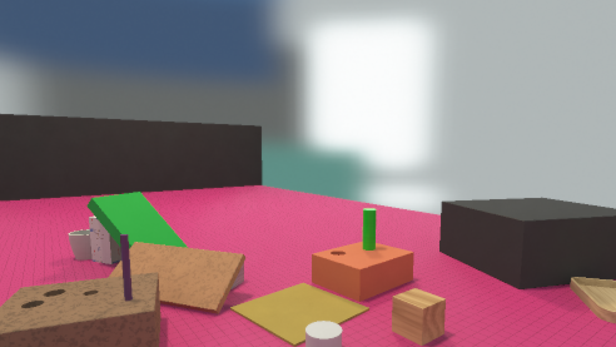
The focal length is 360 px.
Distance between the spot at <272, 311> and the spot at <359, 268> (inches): 4 inches
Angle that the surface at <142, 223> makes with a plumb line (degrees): 48°
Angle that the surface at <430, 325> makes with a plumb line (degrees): 0°
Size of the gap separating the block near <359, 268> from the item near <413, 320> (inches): 3 inches
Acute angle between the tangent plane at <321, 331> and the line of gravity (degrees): 89°
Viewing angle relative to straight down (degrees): 86°
